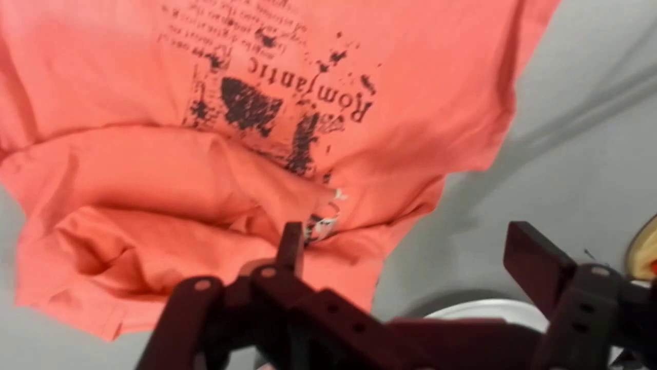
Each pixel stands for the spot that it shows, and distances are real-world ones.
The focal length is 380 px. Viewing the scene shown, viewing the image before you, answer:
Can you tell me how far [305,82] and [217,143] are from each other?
87 millimetres

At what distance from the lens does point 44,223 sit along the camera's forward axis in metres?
0.319

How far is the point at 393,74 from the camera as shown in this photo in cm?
29.6

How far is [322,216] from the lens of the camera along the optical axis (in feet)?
1.204

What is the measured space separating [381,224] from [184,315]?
0.298 m

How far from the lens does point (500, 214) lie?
39.3 centimetres

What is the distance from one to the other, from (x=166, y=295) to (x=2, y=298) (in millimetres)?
186

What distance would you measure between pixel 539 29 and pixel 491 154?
0.102m

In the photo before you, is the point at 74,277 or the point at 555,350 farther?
the point at 74,277

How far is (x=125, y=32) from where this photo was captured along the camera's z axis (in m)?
0.258

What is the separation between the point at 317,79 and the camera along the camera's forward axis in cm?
29.2

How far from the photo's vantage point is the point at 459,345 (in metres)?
0.088

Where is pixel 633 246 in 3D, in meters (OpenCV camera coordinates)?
(0.343, 0.069, 0.427)

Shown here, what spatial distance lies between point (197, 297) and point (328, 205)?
0.857 ft

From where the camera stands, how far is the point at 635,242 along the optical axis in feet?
1.388

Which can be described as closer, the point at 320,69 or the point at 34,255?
the point at 320,69

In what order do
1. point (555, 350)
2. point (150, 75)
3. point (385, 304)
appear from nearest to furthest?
point (555, 350) → point (150, 75) → point (385, 304)

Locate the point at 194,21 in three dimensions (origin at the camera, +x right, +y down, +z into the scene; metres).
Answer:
(-0.093, -0.113, 0.259)

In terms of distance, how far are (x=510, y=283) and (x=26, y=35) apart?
1.708ft

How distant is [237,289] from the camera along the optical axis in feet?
0.377

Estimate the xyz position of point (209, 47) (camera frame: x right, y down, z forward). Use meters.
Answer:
(-0.086, -0.099, 0.270)

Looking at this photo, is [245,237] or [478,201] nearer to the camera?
[245,237]

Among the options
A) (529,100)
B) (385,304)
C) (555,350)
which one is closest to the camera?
(555,350)
